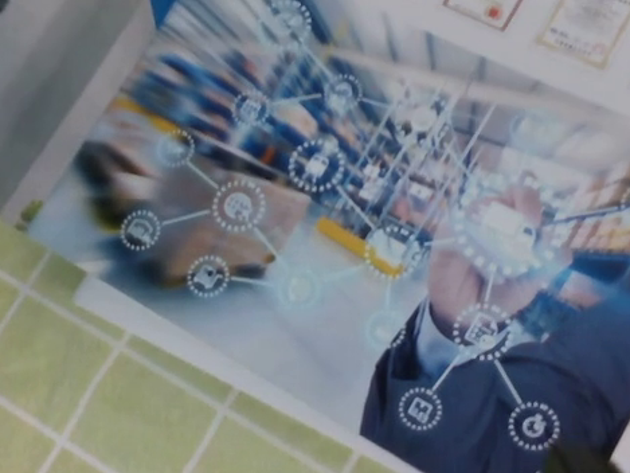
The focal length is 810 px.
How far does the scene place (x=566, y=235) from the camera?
0.272 m

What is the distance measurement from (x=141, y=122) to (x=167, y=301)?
0.233ft

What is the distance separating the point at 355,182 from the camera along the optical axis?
0.948 ft

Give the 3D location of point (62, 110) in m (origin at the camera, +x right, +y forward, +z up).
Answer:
(-0.095, 0.307, 0.047)

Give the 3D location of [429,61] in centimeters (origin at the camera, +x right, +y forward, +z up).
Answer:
(4.1, 30.1, 6.3)

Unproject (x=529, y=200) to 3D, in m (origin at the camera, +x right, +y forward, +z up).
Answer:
(0.072, 0.278, 0.012)

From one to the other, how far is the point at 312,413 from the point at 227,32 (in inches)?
5.83

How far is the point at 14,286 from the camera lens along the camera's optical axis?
1.014ft

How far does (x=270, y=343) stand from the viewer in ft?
0.903

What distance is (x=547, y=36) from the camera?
29.7cm

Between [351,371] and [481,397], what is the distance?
0.042 metres

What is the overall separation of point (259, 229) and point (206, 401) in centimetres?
6.4

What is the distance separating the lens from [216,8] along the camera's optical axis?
0.320 m

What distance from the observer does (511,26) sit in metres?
0.301

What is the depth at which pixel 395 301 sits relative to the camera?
273 mm

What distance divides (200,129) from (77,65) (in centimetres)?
5.3

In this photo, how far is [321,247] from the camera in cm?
28.3

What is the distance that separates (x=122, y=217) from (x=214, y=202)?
0.035 meters
